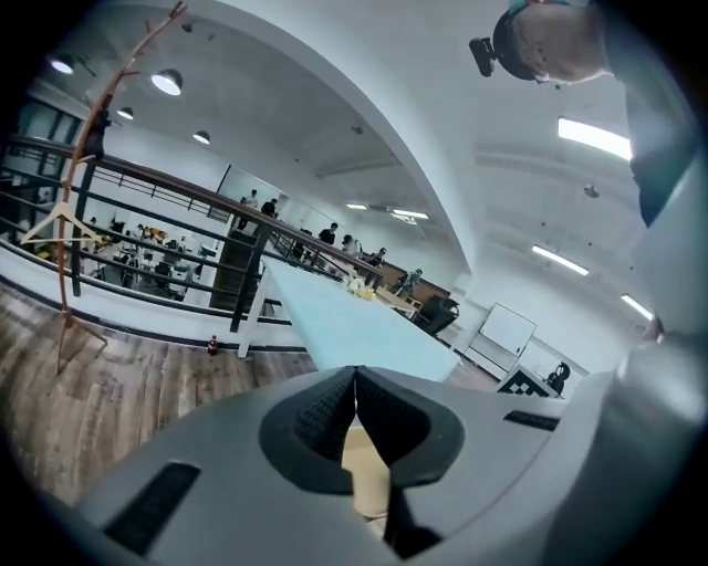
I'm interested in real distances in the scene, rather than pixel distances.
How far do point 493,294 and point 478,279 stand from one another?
576mm

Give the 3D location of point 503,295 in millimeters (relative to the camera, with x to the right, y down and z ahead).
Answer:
(3737, 268, 3378)

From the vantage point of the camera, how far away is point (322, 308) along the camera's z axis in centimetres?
65.9

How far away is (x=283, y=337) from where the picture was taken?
1388 millimetres

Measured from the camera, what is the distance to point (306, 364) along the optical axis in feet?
4.32

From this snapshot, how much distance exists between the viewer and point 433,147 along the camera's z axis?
4.497ft

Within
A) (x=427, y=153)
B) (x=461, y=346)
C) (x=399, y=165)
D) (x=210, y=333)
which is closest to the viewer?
(x=210, y=333)

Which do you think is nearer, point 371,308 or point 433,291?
point 371,308

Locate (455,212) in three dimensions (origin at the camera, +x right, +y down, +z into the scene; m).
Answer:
(1.480, -1.076, 2.145)

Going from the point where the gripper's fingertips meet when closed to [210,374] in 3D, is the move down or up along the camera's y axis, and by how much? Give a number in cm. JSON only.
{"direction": "down", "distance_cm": 49.0}

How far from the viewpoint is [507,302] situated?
3.29 metres

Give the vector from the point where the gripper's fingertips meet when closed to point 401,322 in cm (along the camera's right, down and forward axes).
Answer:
(30.1, 20.0, 98.3)

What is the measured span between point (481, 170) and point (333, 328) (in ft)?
10.77

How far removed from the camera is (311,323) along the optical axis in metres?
0.51

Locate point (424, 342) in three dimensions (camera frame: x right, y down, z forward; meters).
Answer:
(0.407, 0.339, 0.916)

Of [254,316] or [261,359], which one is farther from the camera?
[261,359]

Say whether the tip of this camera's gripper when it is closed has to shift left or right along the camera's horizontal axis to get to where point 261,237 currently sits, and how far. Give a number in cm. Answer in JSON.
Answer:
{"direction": "left", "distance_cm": 61.1}

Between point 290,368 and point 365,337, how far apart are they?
916 mm

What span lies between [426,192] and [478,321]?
11.833ft

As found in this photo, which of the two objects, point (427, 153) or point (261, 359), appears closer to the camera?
point (261, 359)

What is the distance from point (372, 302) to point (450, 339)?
3919mm

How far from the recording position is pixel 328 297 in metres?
0.82

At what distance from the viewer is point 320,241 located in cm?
123.2

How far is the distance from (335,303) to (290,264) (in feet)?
1.91

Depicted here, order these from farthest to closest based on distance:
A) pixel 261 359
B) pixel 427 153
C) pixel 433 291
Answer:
pixel 433 291, pixel 427 153, pixel 261 359

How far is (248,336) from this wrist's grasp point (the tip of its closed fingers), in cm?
118.1

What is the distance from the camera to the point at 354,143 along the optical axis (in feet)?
10.10
